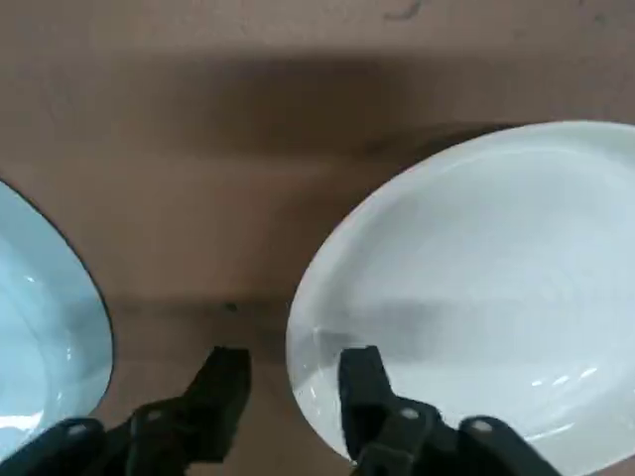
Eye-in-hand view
dist the spot at [551, 243] to the white plate at [476, 288]? A rough figure will do. Tell me briefly.
4 centimetres or so.
dist the spot at [284, 29] to the spot at [408, 226]? A rough figure will do. Tell me briefly.
9 centimetres or so.
dist the spot at [299, 294] to the spot at [395, 239]? A rough figure will do. Tell me briefly.
5 centimetres or so.
dist the spot at [94, 319] to the spot at [265, 430]? A rough figure will do. Tell me briefly.
11 centimetres or so.
Is the spot at [265, 430] farther from the camera than the white plate at [476, 288]? Reply YES or NO.
YES
How far is the spot at [284, 29] from where the picture was taken? A rough figure will do. Tell me briefly.
13 centimetres, roughly.
